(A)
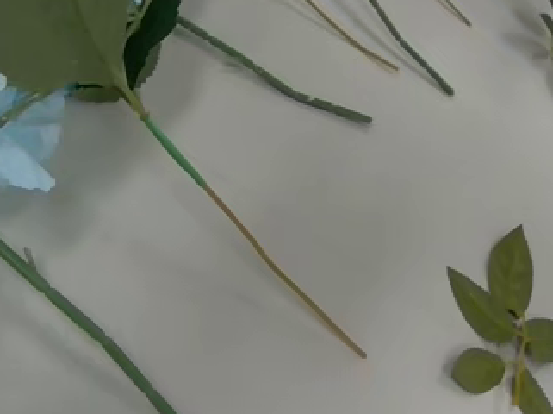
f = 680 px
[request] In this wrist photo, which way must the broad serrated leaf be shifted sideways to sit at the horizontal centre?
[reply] Left
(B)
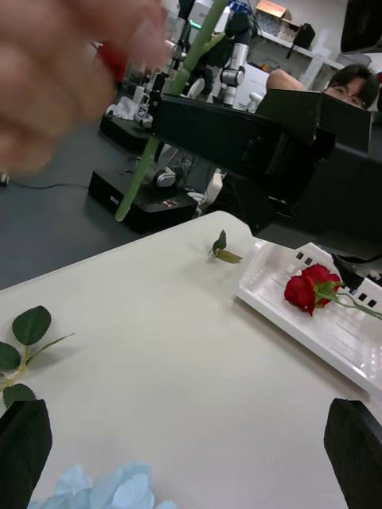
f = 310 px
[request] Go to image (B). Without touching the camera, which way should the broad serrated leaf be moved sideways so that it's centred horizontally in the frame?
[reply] Right
